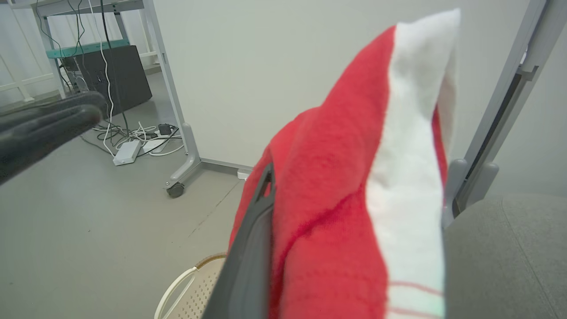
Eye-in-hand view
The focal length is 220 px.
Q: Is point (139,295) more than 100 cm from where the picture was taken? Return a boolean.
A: false
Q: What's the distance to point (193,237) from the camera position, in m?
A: 0.704 m.
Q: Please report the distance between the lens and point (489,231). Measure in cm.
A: Estimated at 32.1 cm.
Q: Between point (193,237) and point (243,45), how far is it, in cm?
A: It comes to 62.4 cm.
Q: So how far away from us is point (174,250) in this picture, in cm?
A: About 66.4 cm.
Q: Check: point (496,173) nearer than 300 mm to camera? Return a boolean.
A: false
